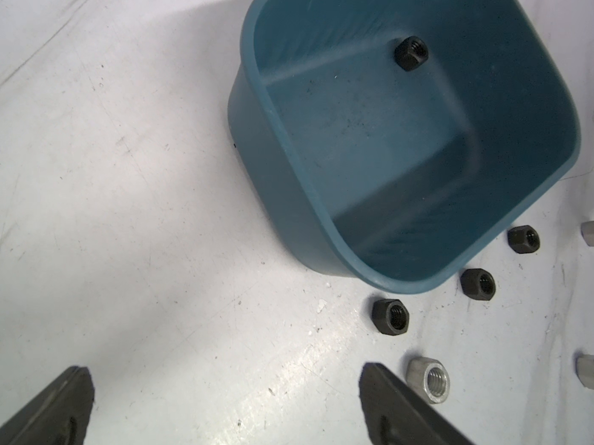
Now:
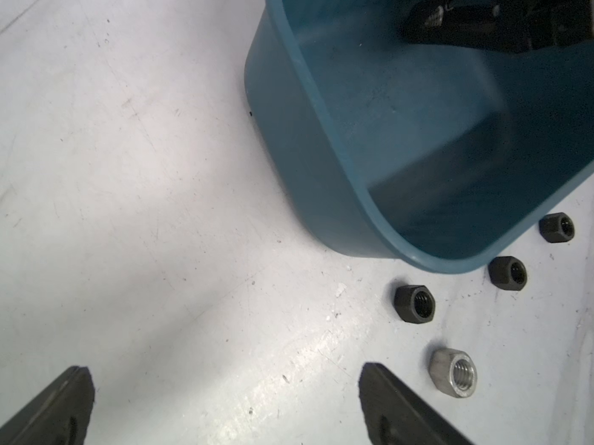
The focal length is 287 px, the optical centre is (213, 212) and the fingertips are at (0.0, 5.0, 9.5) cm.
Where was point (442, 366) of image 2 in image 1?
[417, 374]
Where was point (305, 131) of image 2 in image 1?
[279, 169]
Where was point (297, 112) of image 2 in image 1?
[271, 152]
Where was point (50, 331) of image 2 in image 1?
[52, 355]
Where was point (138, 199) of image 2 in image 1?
[131, 229]
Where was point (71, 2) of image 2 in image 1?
[68, 50]
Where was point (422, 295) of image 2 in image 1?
[396, 309]
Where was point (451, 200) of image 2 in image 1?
[422, 218]
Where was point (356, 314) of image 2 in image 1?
[336, 328]
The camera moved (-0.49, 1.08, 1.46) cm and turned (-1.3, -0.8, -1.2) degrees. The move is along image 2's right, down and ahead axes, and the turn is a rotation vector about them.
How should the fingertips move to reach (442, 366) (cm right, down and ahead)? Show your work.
Same point in image 1: (417, 374)
Lens distortion: small
Without the rotation = (417, 374) rotated by (1.3, 0.8, 1.2) degrees = (417, 371)
Shift in x = 417 - 442 = -25 px
Pixels from centre = 417 - 213 = 204 px
Depth = (focal length · move right - pixels from centre · move ahead) / shift = (287 · (-0.49) - 204 · 1.46) / (-25) = (-140.63 - 297.84) / (-25) = -438.47 / (-25) = 17.5 cm
Right of the camera ≈ 14.0 cm
Down from the camera ≈ 8.8 cm
Offset = (right, down, depth) - fingertips = (14.0, 8.8, 17.5) - (0.0, 5.0, 9.5) = (14.0, 3.8, 8.0) cm
Between the fingers? no
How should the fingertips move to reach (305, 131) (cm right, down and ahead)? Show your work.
Same point in image 1: (279, 169)
Lens distortion: small, but non-square pixels can throw off triangulation
Estimated depth ≈ 12.1 cm
Right of the camera ≈ 3.9 cm
Down from the camera ≈ -3.2 cm
Offset = (right, down, depth) - fingertips = (3.9, -3.2, 12.1) - (0.0, 5.0, 9.5) = (3.9, -8.2, 2.6) cm
Between the fingers? no
